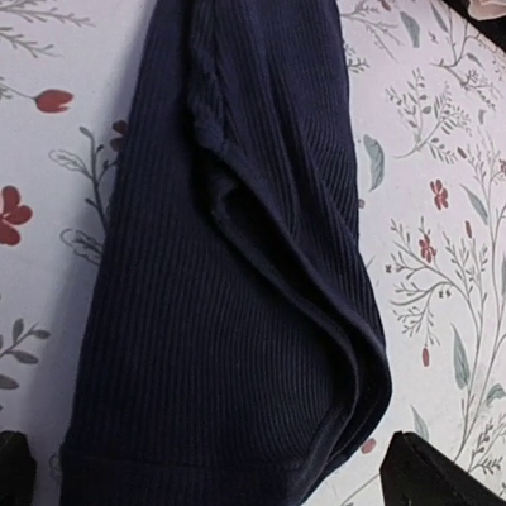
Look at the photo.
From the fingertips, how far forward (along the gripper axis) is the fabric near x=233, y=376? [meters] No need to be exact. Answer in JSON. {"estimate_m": 0.03}
